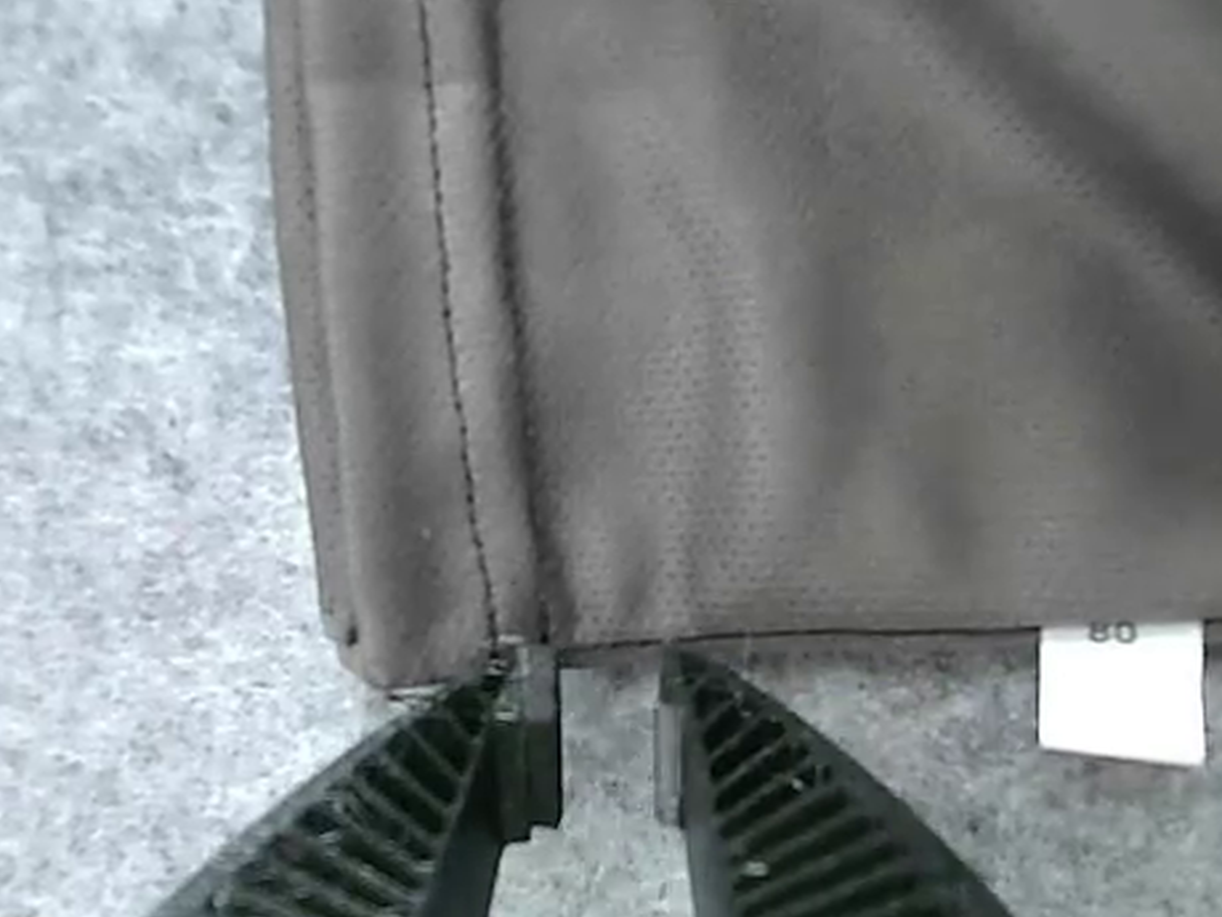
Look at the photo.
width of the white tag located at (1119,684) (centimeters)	1.7
